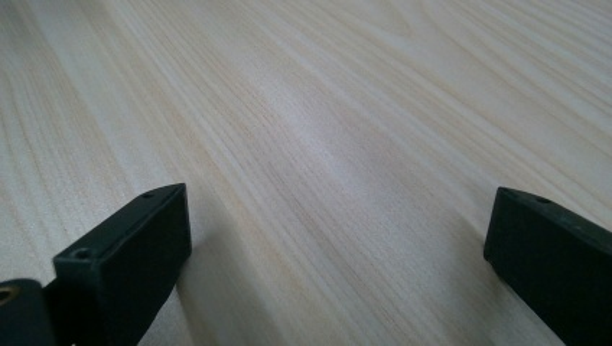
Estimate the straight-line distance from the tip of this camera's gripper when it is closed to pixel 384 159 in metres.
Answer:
0.023

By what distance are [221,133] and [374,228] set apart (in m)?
0.065

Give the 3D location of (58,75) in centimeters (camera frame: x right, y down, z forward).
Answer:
(-10.5, -4.1, 13.3)

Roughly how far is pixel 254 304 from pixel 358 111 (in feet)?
0.256

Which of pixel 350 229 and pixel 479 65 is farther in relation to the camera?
pixel 479 65

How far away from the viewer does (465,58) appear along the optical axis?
0.444ft

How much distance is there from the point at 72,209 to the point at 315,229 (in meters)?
0.081

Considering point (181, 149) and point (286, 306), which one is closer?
point (286, 306)

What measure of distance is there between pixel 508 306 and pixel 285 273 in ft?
0.215

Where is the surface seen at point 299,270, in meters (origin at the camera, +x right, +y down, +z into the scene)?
(-0.002, 0.030, 0.095)

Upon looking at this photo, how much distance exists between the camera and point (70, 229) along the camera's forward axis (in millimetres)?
101

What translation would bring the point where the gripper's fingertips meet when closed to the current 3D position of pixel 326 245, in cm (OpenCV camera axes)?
(-0.2, 1.6, -1.4)

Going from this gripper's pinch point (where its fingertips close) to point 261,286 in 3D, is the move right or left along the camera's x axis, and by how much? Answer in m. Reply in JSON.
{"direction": "left", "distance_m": 0.022}

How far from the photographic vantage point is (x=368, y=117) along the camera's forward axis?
0.397ft

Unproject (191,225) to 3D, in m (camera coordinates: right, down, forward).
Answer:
(-0.037, 0.017, 0.101)

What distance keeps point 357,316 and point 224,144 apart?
73mm

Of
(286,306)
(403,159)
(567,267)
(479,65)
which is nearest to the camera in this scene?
(567,267)

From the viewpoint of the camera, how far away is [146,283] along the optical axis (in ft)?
0.198

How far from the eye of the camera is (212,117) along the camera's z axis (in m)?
0.121

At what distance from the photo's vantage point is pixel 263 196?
10.6 cm

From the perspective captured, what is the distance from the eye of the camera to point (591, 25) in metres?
0.145

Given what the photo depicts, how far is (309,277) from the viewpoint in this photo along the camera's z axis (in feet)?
0.308

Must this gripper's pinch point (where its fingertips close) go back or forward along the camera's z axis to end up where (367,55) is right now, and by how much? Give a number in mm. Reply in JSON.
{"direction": "forward", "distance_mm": 24}

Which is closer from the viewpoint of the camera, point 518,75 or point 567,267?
point 567,267

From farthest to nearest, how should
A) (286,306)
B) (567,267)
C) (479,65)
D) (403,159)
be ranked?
(479,65) → (403,159) → (286,306) → (567,267)

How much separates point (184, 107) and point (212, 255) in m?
0.061

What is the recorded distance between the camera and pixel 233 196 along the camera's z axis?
10.6 cm
